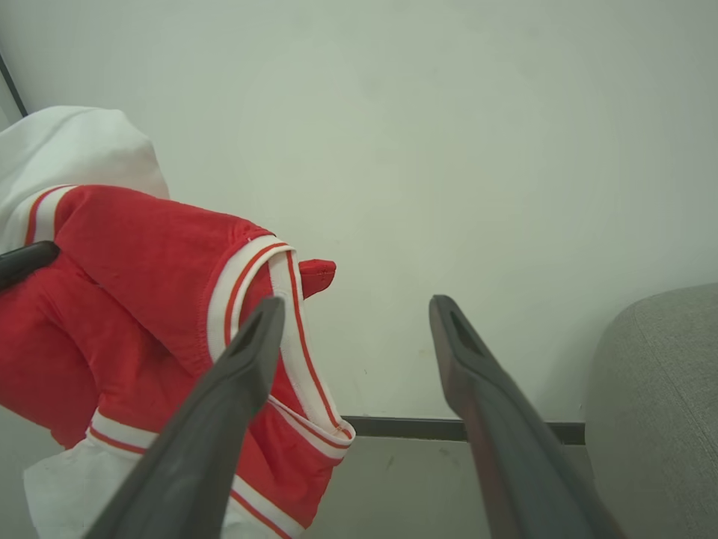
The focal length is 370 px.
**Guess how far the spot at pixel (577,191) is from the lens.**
Around 44.9 centimetres.

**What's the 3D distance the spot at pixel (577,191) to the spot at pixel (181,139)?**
Around 57.7 centimetres.

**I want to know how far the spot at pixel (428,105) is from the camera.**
Around 46.8 centimetres.

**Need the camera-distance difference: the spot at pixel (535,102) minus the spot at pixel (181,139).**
Around -16.8 centimetres.

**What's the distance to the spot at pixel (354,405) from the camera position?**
Around 72.3 centimetres.

